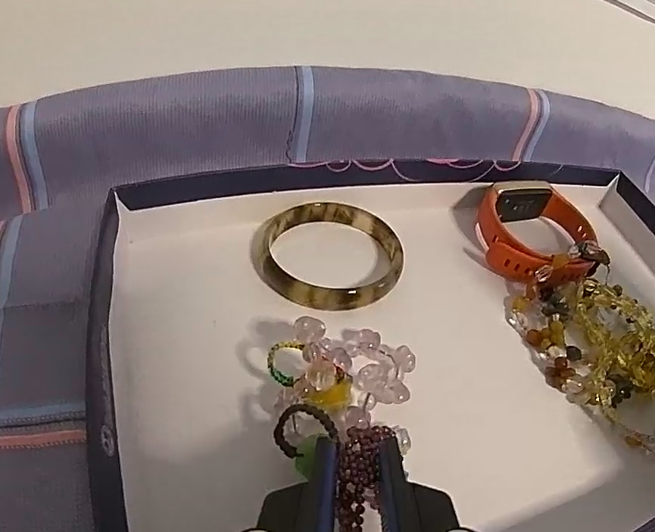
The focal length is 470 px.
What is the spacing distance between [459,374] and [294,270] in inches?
3.14

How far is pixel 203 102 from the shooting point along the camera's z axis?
0.25 m

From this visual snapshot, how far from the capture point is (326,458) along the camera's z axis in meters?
0.10

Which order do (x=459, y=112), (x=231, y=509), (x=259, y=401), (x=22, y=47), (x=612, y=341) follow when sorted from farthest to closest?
(x=459, y=112)
(x=22, y=47)
(x=612, y=341)
(x=259, y=401)
(x=231, y=509)

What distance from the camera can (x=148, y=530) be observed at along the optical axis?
11.4 centimetres

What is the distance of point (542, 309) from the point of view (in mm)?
188

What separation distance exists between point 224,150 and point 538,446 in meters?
0.22

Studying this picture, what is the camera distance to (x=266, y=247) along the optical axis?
19.4 centimetres

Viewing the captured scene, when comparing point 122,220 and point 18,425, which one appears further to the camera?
point 122,220

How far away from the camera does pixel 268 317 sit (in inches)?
6.99

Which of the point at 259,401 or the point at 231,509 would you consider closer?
the point at 231,509

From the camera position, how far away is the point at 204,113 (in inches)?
9.73

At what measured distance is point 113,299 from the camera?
16.7 centimetres

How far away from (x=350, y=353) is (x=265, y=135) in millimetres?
156

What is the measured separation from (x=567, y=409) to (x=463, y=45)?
0.779ft

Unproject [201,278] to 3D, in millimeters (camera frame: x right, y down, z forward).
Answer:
(-52, 4, 188)

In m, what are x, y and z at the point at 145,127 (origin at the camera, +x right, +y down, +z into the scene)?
(-0.102, -0.080, 0.240)

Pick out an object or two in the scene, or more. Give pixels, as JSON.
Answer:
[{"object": "bangle", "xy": [326, 256]}]
